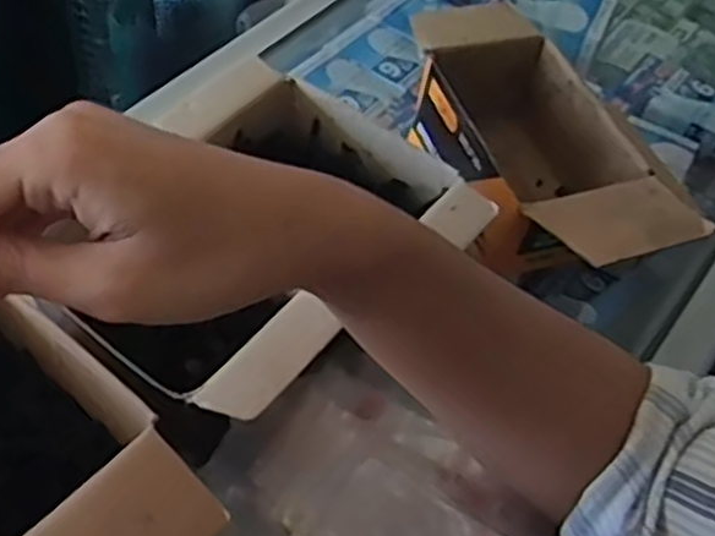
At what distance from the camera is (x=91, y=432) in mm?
364

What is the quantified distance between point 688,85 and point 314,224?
2.042ft

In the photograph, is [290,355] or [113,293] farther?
[290,355]

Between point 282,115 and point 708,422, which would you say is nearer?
point 708,422

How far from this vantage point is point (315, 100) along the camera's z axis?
45.7 cm

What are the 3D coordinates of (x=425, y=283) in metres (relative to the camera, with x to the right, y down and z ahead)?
(0.021, 0.005, 0.252)

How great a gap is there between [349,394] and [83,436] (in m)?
0.124

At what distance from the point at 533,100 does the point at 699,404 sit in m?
0.263

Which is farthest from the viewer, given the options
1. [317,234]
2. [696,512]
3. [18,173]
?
[696,512]

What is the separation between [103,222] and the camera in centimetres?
20.5

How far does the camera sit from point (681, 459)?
31.7cm

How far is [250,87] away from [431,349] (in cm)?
24.1

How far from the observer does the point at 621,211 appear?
43.2 centimetres

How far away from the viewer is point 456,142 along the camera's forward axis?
0.502 m

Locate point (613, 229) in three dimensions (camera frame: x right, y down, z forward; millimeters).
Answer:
(129, -19, 421)

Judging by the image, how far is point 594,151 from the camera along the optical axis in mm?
504

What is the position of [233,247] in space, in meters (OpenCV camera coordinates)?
(-0.033, -0.005, 0.213)

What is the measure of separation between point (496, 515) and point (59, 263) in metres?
0.242

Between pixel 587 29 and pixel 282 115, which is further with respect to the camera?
pixel 587 29

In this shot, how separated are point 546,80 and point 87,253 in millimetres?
398

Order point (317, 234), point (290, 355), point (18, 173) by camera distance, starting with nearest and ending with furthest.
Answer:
point (18, 173), point (317, 234), point (290, 355)

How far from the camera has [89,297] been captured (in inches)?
8.28

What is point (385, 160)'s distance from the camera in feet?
1.474
